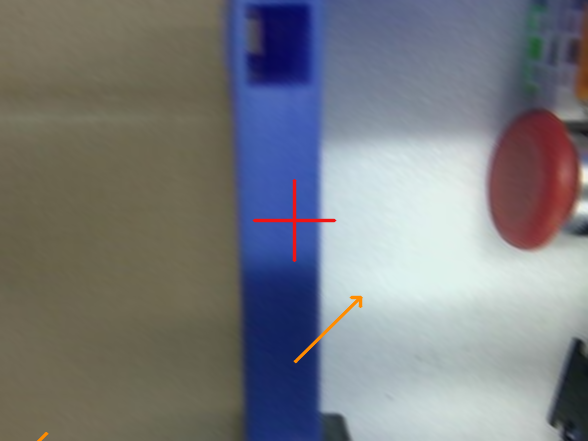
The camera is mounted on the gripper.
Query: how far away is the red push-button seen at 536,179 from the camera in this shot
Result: around 19 cm
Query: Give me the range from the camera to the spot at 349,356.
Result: around 23 cm
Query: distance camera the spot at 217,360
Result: around 26 cm
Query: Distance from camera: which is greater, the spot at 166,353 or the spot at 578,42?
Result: the spot at 166,353
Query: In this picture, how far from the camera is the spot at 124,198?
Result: around 24 cm
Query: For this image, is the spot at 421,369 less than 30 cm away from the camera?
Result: yes
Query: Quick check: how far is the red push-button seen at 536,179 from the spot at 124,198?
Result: around 14 cm
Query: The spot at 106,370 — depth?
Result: around 26 cm
